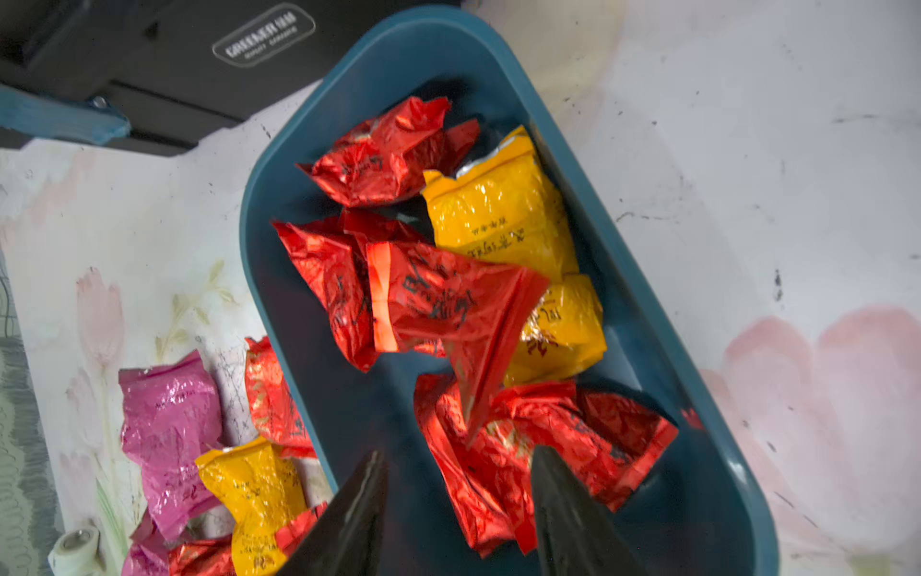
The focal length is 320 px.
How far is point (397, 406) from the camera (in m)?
0.21
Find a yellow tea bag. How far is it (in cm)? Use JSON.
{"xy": [254, 481], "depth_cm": 23.9}
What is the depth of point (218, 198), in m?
0.28
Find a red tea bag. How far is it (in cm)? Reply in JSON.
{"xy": [375, 162], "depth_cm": 16.1}
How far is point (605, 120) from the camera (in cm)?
16.1
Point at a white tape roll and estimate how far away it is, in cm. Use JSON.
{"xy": [72, 558], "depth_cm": 40.8}
